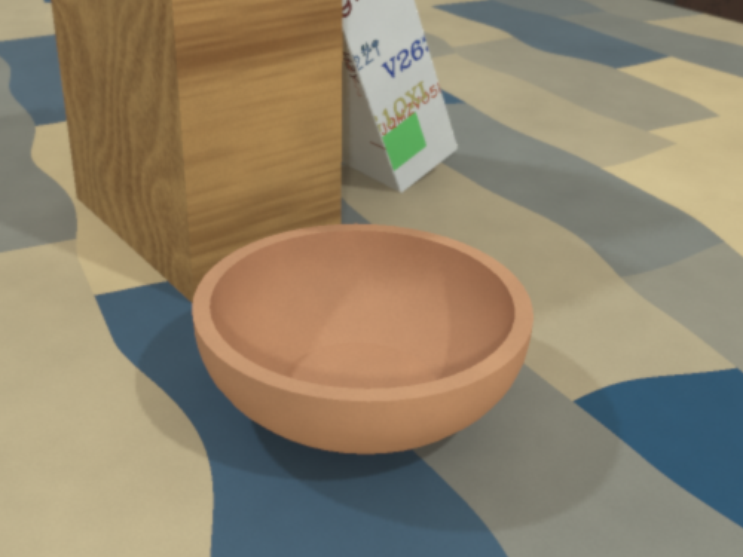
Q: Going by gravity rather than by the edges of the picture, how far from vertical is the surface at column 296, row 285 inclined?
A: 29 deg
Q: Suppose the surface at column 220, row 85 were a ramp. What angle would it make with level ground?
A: 90 deg
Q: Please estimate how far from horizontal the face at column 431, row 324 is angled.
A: 42 deg
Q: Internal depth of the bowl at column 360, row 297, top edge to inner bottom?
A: 31 millimeters
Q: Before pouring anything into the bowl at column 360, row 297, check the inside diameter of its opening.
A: 85 millimeters
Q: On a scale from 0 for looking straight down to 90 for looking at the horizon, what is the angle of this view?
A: 60 deg
